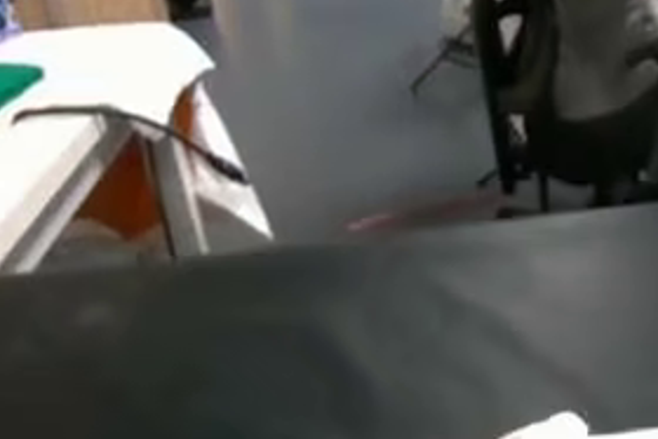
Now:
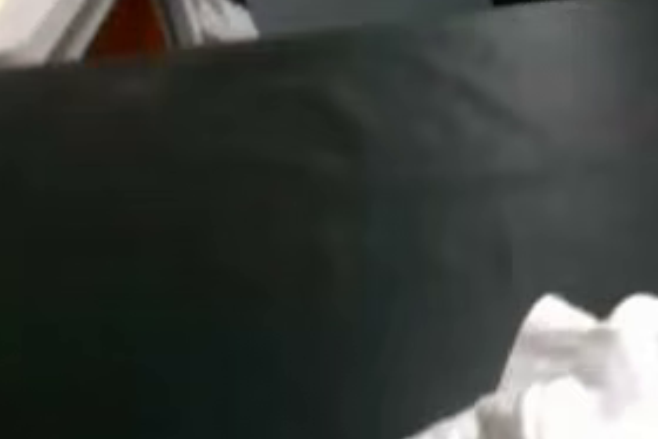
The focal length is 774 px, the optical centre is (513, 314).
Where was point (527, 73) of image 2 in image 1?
[568, 310]
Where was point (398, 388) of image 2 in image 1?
out of view
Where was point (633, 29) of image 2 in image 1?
out of view
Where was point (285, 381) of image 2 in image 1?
out of view
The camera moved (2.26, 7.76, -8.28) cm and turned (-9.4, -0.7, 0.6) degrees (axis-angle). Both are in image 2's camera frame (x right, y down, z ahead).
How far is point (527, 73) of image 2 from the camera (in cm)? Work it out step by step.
Same point in image 1: (568, 310)
Lens distortion: small
Corrected for the turn = (568, 310) rotated by (9.4, 0.7, -0.6) degrees = (578, 181)
Parallax in y = 181 − 73 = 108 px
Pixels from centre = 181 − 314 = -133 px
Depth = (focal length × move down − pixels from centre × move ahead) / parallax = (774 × 7.76 − (-133) × (-8.28)) / 108 = (6006.24 − 1101.24) / 108 = 4905 / 108 = 45.4 cm
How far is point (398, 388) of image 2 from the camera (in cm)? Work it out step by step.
Same point in image 1: out of view, so can't triangulate
Estimated depth ≈ 29.0 cm
